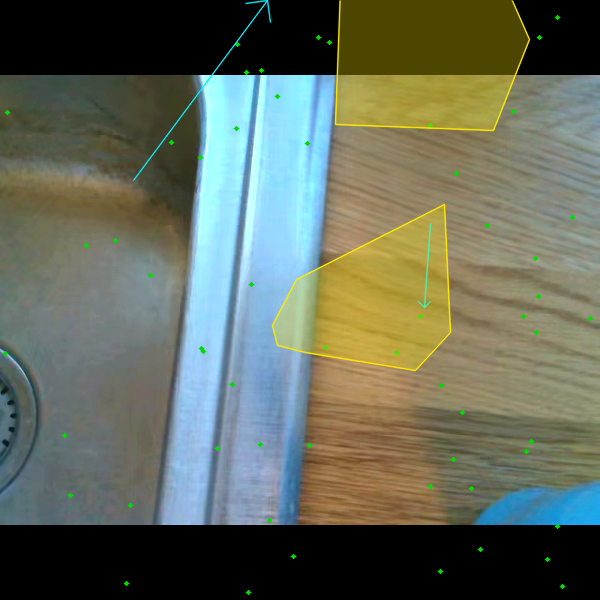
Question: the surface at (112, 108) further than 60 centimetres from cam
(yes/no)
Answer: No

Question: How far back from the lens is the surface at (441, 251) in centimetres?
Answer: 19.8 centimetres

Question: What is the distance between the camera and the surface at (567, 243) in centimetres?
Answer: 20.0 centimetres

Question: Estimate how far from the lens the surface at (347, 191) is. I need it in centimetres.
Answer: 20.1 centimetres

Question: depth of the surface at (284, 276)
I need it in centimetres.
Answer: 18.5 centimetres

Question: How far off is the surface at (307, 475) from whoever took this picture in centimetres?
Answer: 18.7 centimetres

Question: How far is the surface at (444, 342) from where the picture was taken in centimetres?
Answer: 19.4 centimetres

